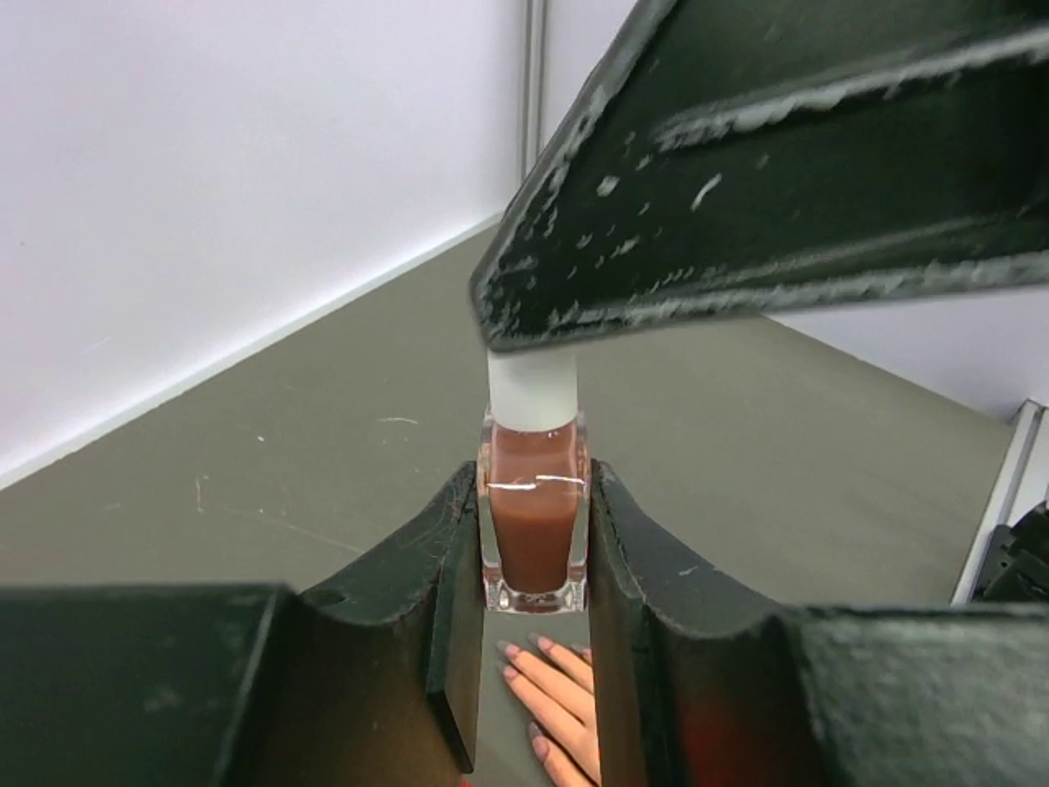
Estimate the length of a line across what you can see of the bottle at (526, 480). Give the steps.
True size ≈ 2.0 cm
Opposite edges: (477, 480), (589, 480)
Apparent size = 589 − 477 = 112 px
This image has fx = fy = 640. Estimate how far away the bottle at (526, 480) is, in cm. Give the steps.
Distance = focal length × true size ÷ apparent size = 640 × 2.0 ÷ 112 = 11.4 cm
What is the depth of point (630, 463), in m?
0.634
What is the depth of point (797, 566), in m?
0.557
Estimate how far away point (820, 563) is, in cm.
56.0
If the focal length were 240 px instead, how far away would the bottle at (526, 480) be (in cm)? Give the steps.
Distance = focal length × true size ÷ apparent size = 240 × 2.0 ÷ 112 = 4.3 cm
